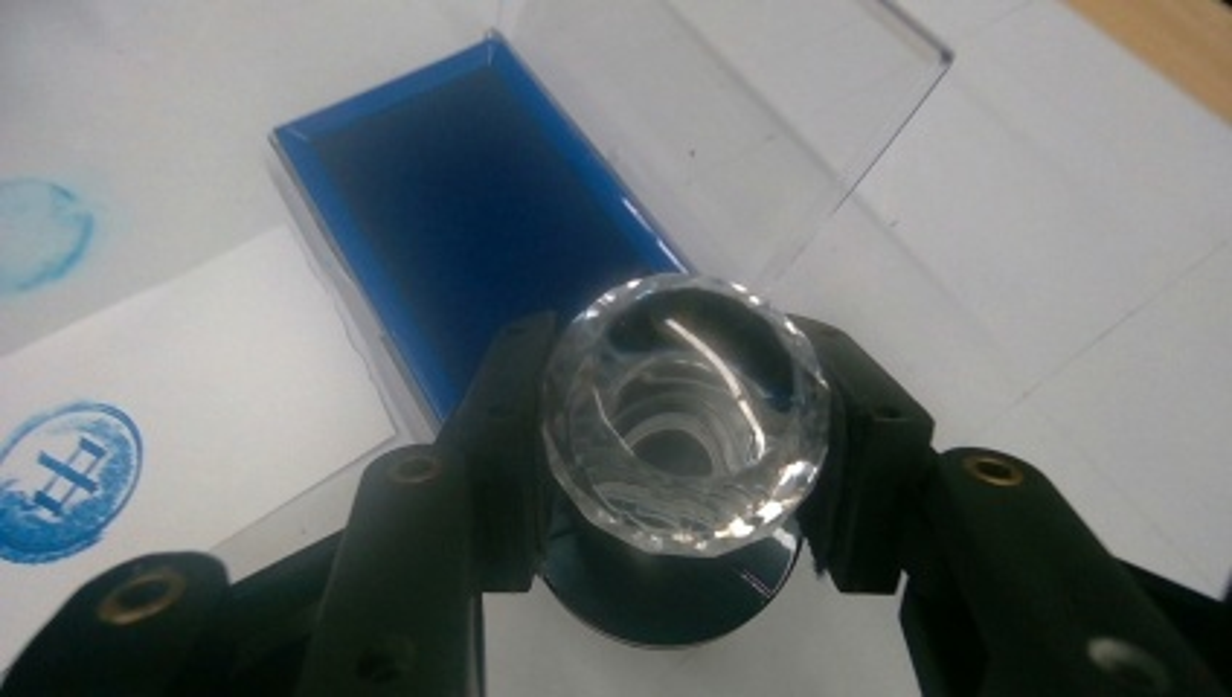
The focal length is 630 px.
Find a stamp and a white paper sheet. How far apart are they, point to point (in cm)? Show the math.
Stamp: pixel (71, 454), depth ≈ 17.3 cm
White paper sheet: pixel (207, 376), depth ≈ 18.4 cm
Gap across the image ≈ 3.7 cm
Depth gap = 18.4 − 17.3 = 1.1 cm
Total distance = √(gap across the image² + depth gap²) = √(3.7² + 1.1²) = 3.9 cm
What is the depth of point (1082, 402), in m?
0.192
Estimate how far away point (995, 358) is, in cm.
19.7
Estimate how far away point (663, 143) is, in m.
0.226
